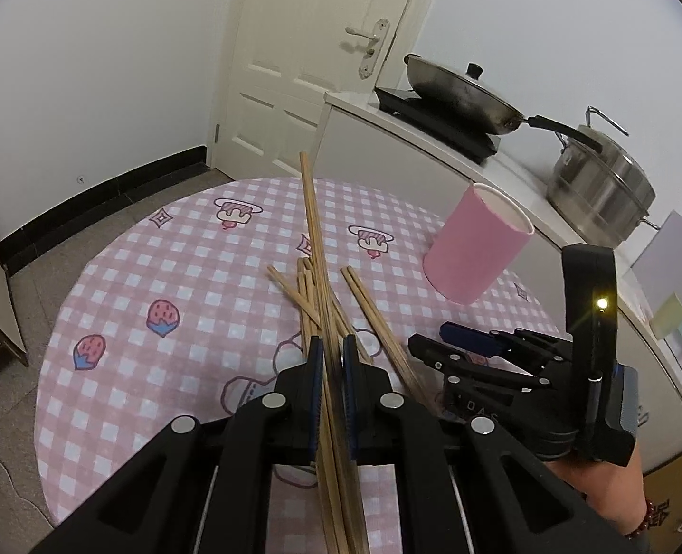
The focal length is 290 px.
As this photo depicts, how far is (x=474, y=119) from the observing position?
524 millimetres

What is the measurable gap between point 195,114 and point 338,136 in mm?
1232

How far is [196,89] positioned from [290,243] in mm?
1486

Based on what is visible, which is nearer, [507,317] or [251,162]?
[507,317]

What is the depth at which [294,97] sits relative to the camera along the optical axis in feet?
3.55

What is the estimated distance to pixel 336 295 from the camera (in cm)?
25.6

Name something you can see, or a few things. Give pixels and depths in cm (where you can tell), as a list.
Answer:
- pink checked cloth [149, 272]: 20.6 cm
- white door [302, 72]: 99.5 cm
- steel pot [601, 182]
- white counter [425, 135]: 50.5 cm
- pink cup [478, 246]: 25.5 cm
- lidded pan [463, 91]: 47.4 cm

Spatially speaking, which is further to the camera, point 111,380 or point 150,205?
point 150,205

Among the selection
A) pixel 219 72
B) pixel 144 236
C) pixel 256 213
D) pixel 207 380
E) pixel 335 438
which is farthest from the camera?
pixel 219 72

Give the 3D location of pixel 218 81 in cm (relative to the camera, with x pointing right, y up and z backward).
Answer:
(-64.5, 103.7, -121.1)

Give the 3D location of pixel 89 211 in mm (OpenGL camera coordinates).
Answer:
(-1245, 318, -1028)

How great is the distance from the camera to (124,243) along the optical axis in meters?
0.21

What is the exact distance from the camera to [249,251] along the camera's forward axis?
258 mm

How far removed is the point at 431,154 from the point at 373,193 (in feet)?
0.58

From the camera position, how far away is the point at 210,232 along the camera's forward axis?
0.849 ft

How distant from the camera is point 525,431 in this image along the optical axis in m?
0.11

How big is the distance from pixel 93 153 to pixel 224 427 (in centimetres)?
151.0

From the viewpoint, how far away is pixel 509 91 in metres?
0.67
